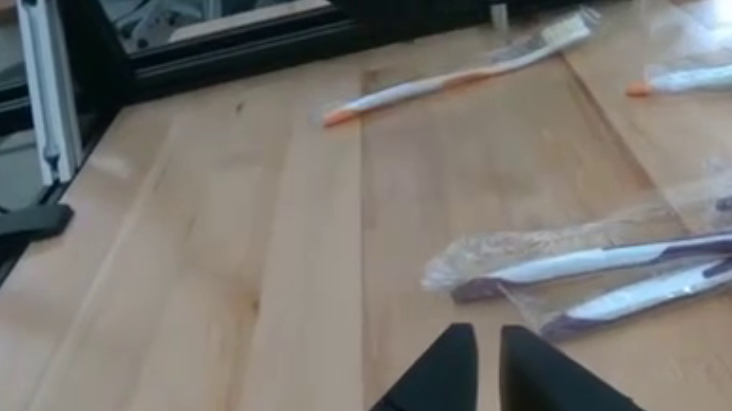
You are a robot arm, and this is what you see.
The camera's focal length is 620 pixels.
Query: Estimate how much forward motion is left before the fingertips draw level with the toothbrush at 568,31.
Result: Looks like 0.350 metres.
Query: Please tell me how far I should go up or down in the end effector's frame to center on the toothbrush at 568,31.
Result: Move the gripper 0.044 metres up.
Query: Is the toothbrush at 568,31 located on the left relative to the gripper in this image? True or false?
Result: false
